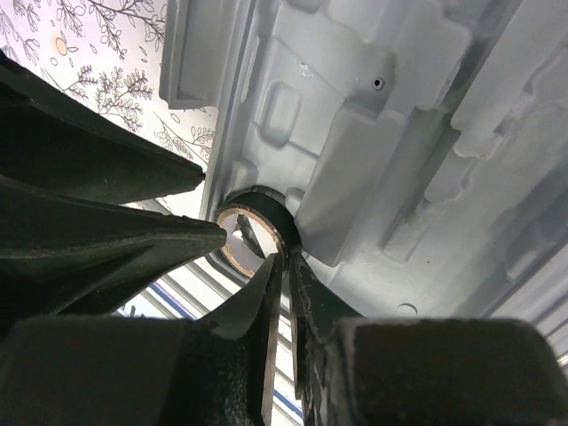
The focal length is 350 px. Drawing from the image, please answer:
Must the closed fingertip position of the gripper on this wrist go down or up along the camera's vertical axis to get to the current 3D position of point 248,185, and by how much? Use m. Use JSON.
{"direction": "up", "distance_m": 0.032}

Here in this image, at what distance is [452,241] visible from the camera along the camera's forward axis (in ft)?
0.415

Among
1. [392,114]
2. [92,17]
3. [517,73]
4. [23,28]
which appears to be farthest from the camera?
[23,28]

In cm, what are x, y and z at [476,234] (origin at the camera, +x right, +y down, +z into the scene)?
(6.6, 0.6, 12.1)

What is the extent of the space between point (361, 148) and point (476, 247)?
2.14 inches

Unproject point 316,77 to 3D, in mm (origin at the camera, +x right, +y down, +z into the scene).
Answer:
(10, -49, 122)

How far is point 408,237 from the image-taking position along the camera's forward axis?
13.3 centimetres

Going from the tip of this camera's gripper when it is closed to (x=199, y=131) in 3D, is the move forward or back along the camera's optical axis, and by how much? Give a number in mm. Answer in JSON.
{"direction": "forward", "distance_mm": 22}

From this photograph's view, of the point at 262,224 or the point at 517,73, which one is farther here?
the point at 262,224

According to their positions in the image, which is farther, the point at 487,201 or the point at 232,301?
the point at 487,201

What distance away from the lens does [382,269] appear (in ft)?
0.484

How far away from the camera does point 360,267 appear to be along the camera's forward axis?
0.150 m

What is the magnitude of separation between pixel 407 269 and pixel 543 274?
0.152ft

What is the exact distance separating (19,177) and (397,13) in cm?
12.9

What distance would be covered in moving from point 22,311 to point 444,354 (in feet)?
0.384

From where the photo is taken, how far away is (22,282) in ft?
0.338

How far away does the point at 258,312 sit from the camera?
0.083 meters

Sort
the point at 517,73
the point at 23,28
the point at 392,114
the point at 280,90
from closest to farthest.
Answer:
the point at 517,73, the point at 392,114, the point at 280,90, the point at 23,28

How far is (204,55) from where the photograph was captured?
11.0 cm

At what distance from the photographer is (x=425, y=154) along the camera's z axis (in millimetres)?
111

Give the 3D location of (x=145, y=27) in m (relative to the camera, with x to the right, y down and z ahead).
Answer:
(-0.066, -0.088, 0.160)

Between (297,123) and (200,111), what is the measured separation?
0.190 ft

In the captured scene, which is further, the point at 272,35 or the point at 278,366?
the point at 278,366

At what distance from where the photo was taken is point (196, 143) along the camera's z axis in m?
0.175

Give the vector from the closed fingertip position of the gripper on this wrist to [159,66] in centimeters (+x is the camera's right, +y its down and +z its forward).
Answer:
(-6.1, -9.1, 1.6)

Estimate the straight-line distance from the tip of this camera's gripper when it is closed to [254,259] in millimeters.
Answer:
23

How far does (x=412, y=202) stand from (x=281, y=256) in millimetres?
54
